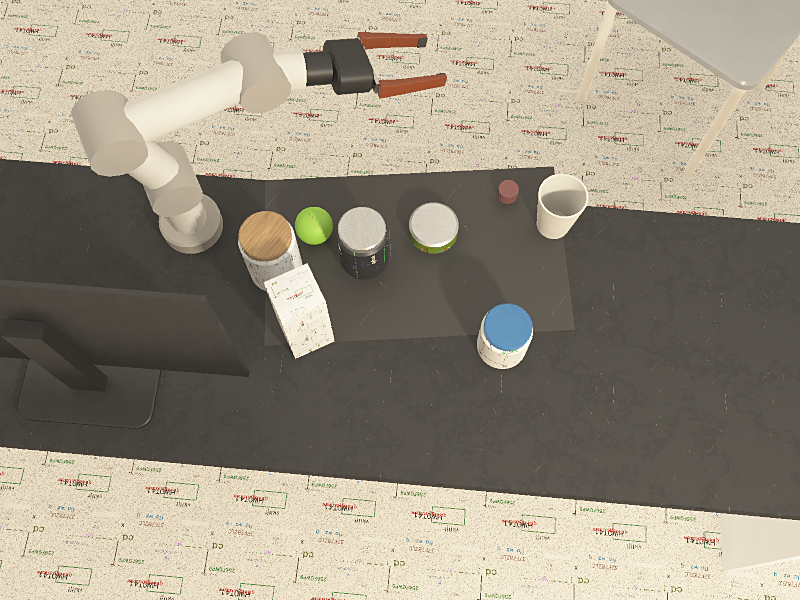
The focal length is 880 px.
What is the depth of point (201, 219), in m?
1.486
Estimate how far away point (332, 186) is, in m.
1.574
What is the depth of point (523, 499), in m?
2.212
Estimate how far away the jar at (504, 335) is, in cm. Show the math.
Physical span ≈ 7.8 cm
Endpoints: (480, 327), (528, 343)
Span in pixels = √((528 − 480)² + (343 − 327)²) = 51 px
Distance = focal length × physical span ÷ span in pixels = 880 × 7.8 ÷ 51 = 134.6 cm
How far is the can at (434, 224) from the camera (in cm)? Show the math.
Physical span ≈ 9.0 cm
Endpoints: (434, 202), (434, 253)
Span in pixels = 253 − 202 = 51 px
Distance = focal length × physical span ÷ span in pixels = 880 × 9.0 ÷ 51 = 155.3 cm
